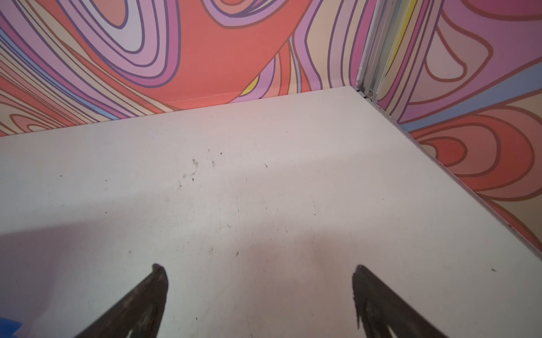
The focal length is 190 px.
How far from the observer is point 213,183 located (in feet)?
0.788

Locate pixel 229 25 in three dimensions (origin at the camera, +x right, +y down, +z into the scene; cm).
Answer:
(-5.4, -23.7, 33.5)

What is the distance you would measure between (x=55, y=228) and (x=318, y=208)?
0.967 feet

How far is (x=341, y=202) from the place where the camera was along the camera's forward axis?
0.205m

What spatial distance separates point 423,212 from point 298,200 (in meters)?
0.124

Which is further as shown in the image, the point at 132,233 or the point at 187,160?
the point at 187,160

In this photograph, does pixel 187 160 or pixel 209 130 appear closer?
pixel 187 160

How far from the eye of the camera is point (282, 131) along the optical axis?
0.301m

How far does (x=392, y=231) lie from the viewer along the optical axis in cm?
17.9

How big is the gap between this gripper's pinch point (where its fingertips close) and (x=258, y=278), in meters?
0.077

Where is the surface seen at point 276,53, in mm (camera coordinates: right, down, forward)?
(31, -210, 371)

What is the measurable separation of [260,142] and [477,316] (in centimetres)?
25.6

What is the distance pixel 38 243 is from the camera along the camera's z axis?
20.2 centimetres

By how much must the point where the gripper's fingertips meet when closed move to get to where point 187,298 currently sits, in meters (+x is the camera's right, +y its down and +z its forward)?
(-0.059, 0.050, 0.061)

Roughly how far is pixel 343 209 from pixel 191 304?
16.3cm

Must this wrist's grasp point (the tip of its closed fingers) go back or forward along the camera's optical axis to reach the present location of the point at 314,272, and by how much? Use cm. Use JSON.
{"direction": "forward", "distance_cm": 6.7}

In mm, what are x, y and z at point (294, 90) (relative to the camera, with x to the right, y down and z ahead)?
(74, -162, 420)

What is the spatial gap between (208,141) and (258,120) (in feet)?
0.299

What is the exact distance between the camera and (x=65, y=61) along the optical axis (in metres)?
0.341

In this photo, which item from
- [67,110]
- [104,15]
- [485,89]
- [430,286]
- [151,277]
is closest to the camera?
[151,277]

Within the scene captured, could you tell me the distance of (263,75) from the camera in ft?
1.291

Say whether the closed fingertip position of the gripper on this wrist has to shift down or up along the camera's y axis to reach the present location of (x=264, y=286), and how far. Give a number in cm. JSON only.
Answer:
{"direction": "down", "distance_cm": 4.2}

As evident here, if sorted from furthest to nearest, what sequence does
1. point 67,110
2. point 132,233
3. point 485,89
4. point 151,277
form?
1. point 67,110
2. point 485,89
3. point 132,233
4. point 151,277

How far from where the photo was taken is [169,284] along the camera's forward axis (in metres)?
0.164

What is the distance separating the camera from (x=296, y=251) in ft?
0.571

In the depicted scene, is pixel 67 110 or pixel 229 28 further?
pixel 67 110

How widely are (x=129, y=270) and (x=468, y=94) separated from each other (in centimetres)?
43.4
